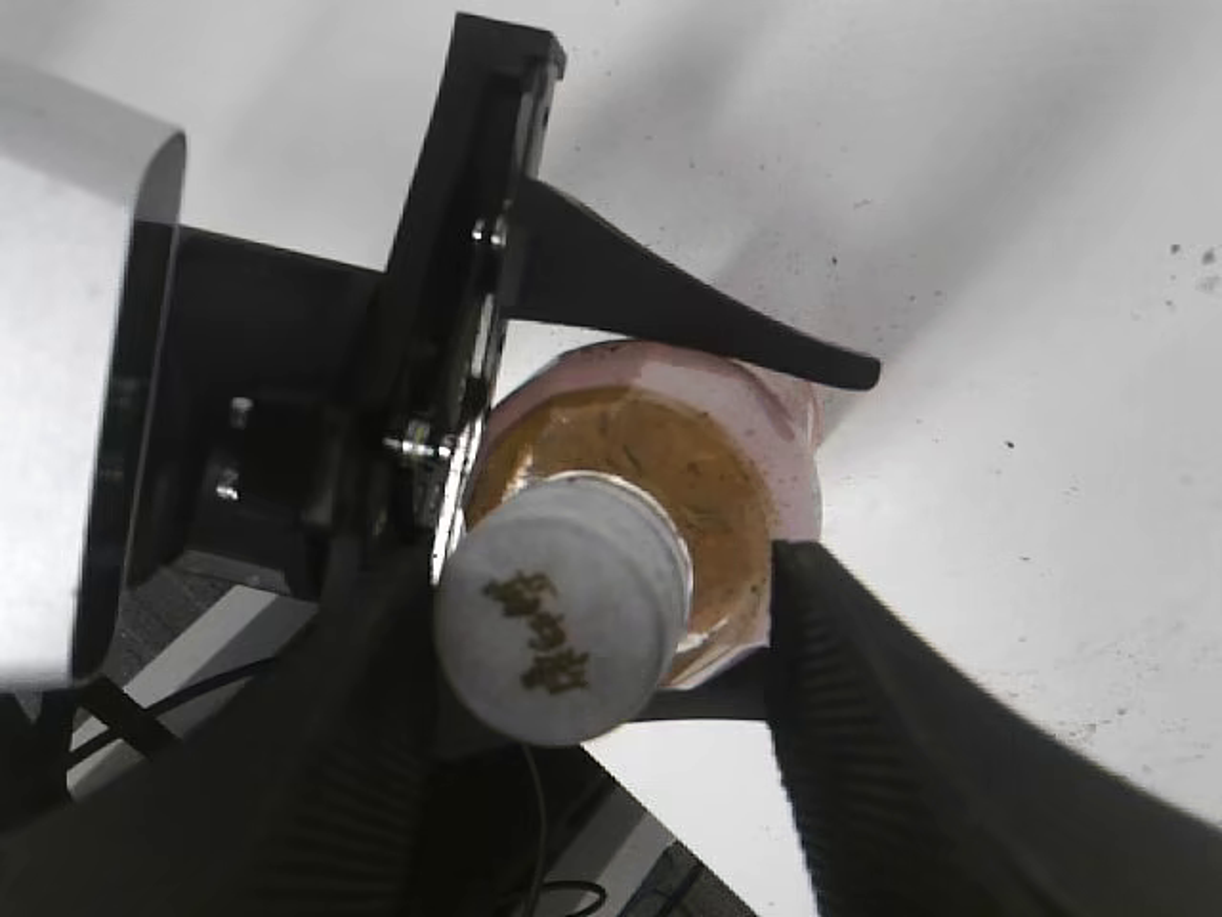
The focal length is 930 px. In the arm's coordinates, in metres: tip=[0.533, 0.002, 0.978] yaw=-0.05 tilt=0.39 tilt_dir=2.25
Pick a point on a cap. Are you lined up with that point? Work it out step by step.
Cap: pixel (560, 606)
Going straight down, the gripper lands at: (606, 620)
Error right in the image ~ -0.003 m
Error up in the image ~ 0.005 m
Image right, in the arm's axes = (cos(yaw), sin(yaw)) = (cos(-0.05), sin(-0.05)) = (0.999, -0.050)
Image up, in the arm's axes = (-sin(yaw), cos(yaw)) = (0.050, 0.999)
Move = error right * image right + error up * image up = -0.003 * (0.999, -0.050) + 0.005 * (0.050, 0.999) = (-0.003, 0.005) m
New position = tip + move = (0.533, 0.002) + (-0.003, 0.005) = (0.530, 0.007) m
Length of the move = sqrt((-0.003)**2 + 0.005**2) = 0.006 m
Lined up (within 0.02 m)? 0.006 < 0.02, so yes
